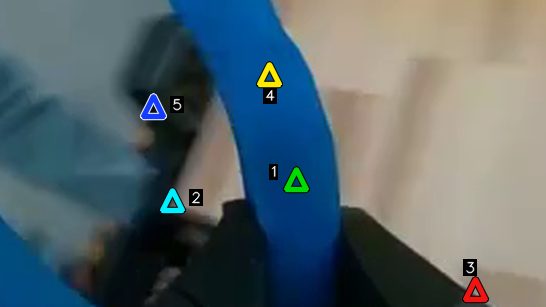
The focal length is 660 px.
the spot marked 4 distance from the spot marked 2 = 259 millimetres
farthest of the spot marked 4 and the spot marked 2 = The spot marked 2
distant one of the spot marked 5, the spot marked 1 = The spot marked 5
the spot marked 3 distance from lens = 284 millimetres
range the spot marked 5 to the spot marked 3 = 169 millimetres
